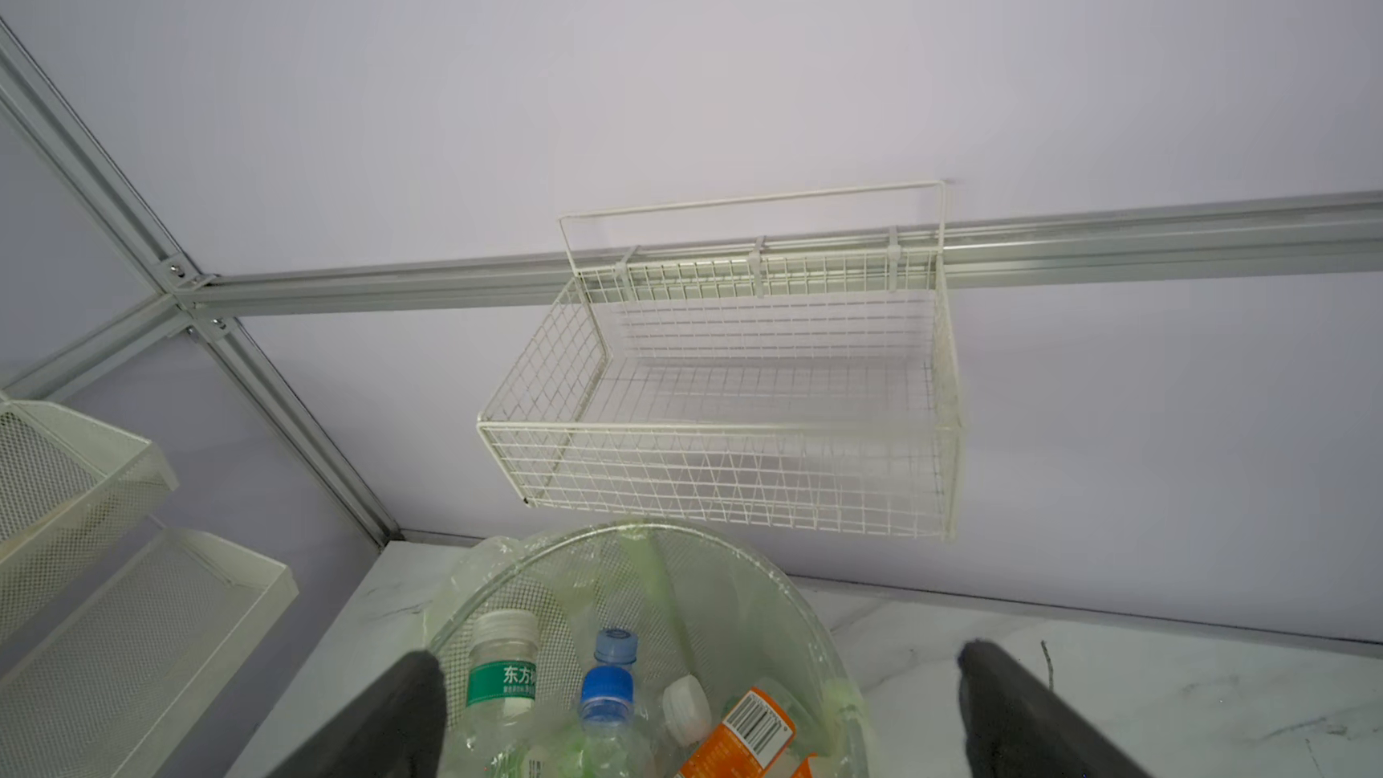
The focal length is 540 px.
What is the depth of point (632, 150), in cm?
37.5
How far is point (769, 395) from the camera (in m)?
0.466
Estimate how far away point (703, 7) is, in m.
0.312
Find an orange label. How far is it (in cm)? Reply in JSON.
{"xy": [721, 771], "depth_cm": 29.1}
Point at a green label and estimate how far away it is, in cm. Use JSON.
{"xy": [506, 678], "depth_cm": 31.5}
